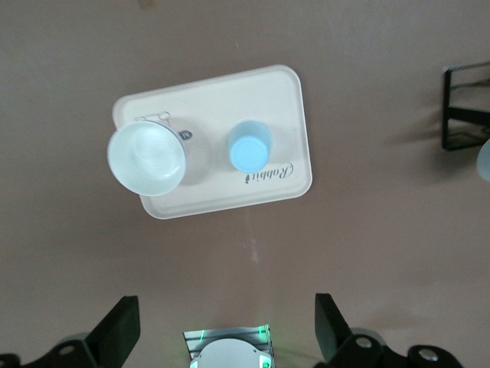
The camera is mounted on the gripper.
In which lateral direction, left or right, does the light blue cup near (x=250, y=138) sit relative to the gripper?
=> Right.
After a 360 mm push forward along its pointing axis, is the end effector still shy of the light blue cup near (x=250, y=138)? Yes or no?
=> No.
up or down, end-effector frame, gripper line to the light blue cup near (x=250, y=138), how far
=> Up: 107 mm.
